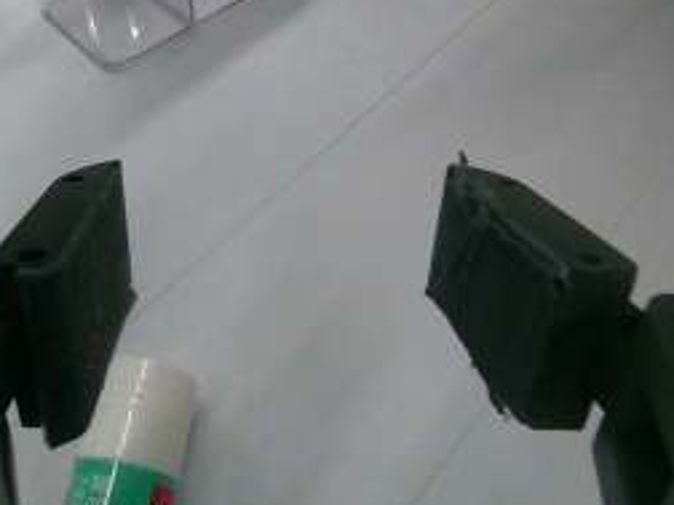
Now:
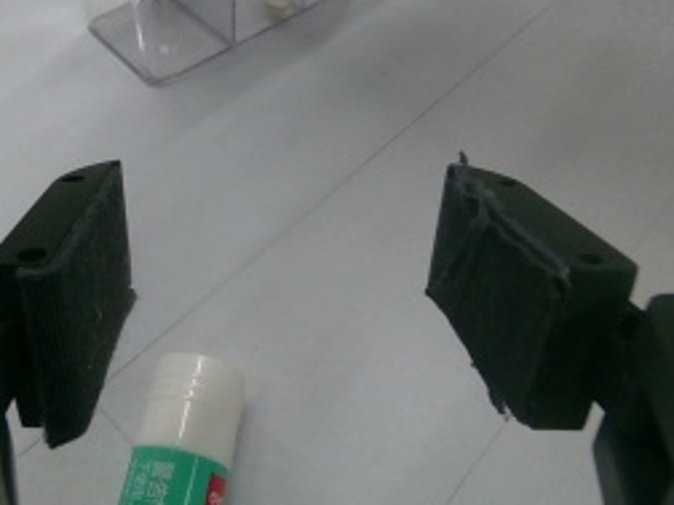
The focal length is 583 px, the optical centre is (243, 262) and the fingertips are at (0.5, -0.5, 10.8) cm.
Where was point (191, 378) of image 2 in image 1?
[135, 384]
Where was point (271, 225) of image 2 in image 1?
[231, 214]
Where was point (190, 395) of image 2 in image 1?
[134, 402]
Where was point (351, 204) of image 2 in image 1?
[317, 189]
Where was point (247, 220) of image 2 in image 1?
[206, 209]
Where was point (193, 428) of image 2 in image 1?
[136, 439]
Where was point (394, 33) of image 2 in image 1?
[363, 5]
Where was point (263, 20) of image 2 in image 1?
out of view
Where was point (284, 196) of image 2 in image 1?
[246, 183]
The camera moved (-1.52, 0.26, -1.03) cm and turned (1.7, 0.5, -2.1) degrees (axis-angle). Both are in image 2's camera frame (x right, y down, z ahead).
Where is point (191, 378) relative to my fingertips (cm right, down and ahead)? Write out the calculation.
Match in image 1: (135, 384)
Lens distortion: small
Corrected for the turn = (135, 384) rotated by (-1.7, -0.5, 2.1) degrees = (124, 398)
Shift in x = 124 - 191 = -67 px
Pixels from centre = 124 - 243 = -119 px
Depth = (focal length * move right - pixels from centre * move ahead) / shift = (583 * (-1.52) - (-119) * (-1.03)) / (-67) = (-886.16 - 122.57) / (-67) = -1008.73 / (-67) = 15.1 cm
Right of the camera = (x - centre x) * depth / focal length = (191 - 243) * 15.1 / 583 = -1.3 cm
Down from the camera = (y - centre y) * depth / focal length = (378 - 262) * 15.1 / 583 = 3.0 cm
Offset = (right, down, depth) - fingertips = (-1.3, 3.0, 15.1) - (0.5, -0.5, 10.8) = (-1.8, 3.5, 4.3) cm
Is that point where the fingertips would close? no
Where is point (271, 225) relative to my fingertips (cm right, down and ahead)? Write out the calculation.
Match in image 1: (231, 214)
Lens distortion: small
Corrected for the turn = (231, 214) rotated by (-1.7, -0.5, 2.1) degrees = (227, 231)
Shift in x = 227 - 271 = -44 px
Pixels from centre = 227 - 243 = -16 px
Depth = (focal length * move right - pixels from centre * move ahead) / shift = (583 * (-1.52) - (-16) * (-1.03)) / (-44) = (-886.16 - 16.48) / (-44) = -902.64 / (-44) = 20.5 cm
Right of the camera = (x - centre x) * depth / focal length = (271 - 243) * 20.5 / 583 = 1.0 cm
Down from the camera = (y - centre y) * depth / focal length = (225 - 262) * 20.5 / 583 = -1.3 cm
Offset = (right, down, depth) - fingertips = (1.0, -1.3, 20.5) - (0.5, -0.5, 10.8) = (0.5, -0.8, 9.7) cm
Is that point where the fingertips would close? no
